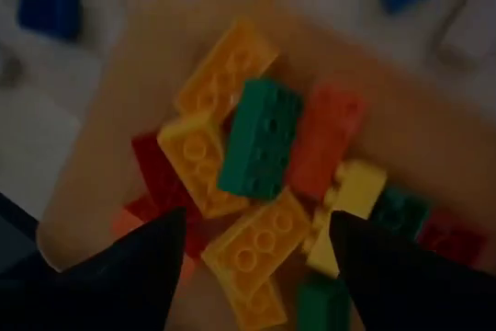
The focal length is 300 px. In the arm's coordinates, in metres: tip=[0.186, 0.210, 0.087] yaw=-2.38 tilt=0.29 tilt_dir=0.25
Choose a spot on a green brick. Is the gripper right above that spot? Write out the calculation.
Green brick: pixel (260, 138)
Where the gripper would land: (280, 176)
Error right in the image ≈ -0.010 m
Error up in the image ≈ 0.022 m
Image right, in the arm's axes = (cos(yaw), sin(yaw)) = (cos(-2.38), sin(-2.38)) = (-0.724, -0.690)
Image up, in the arm's axes = (-sin(yaw), cos(yaw)) = (0.690, -0.724)
Move = error right × image right + error up × image up = -0.010 × (-0.724, -0.690) + 0.022 × (0.690, -0.724) = (0.022, -0.009) m
Target = tip + move = (0.186, 0.210) + (0.022, -0.009) = (0.208, 0.201) m
Distance to move = √(0.022² + (-0.009)²) = 0.024 m
Lined up (within 0.02 m)? 0.024 ≥ 0.02, so no
